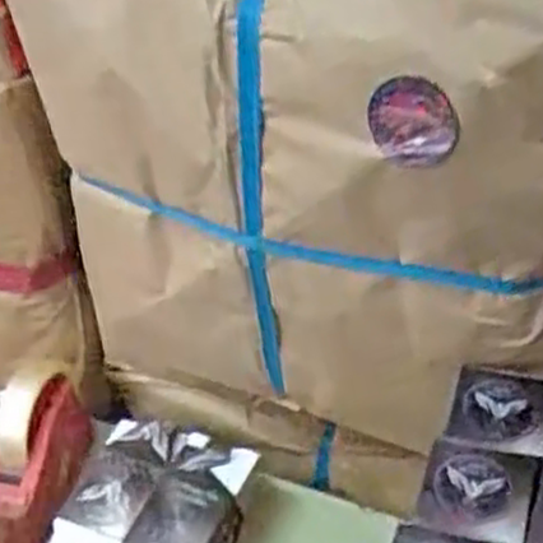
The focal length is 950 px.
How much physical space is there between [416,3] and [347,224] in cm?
13.9

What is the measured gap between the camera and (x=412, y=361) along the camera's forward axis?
608 millimetres

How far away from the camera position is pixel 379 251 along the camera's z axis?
1.838ft

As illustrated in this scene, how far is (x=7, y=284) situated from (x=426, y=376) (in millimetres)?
365

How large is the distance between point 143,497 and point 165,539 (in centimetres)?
4.6

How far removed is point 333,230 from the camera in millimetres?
559

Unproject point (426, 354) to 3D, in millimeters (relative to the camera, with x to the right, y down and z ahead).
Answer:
(97, 52, 597)

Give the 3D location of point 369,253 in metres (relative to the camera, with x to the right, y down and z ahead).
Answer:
(0.058, -0.011, 0.563)

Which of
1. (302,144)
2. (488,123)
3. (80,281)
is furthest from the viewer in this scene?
(80,281)

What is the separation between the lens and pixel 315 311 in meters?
0.62

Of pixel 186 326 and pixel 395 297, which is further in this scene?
pixel 186 326

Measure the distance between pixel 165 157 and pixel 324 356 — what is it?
0.17 meters

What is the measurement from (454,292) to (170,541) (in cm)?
28.3

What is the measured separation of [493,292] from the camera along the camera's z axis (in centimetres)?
55.8

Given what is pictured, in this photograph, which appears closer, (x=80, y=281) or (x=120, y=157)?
(x=120, y=157)

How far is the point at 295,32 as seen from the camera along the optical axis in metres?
0.49

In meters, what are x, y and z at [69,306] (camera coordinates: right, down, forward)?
(-0.167, 0.029, 0.785)

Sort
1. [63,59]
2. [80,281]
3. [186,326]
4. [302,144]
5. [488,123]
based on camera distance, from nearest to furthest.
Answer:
[488,123] → [302,144] → [63,59] → [186,326] → [80,281]

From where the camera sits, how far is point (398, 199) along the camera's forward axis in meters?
0.52

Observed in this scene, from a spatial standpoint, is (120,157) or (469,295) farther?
(120,157)

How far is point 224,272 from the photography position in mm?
644

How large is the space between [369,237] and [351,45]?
0.395ft

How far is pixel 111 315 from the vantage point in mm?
750
